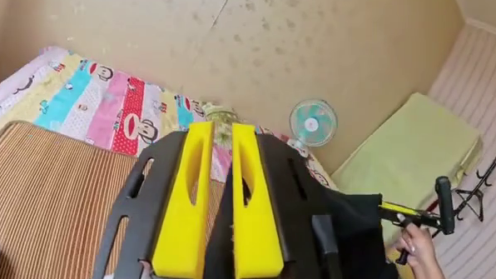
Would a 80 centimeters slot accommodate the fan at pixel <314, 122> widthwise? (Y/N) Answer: Y
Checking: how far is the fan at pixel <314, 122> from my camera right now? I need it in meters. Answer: The depth is 2.148 meters.
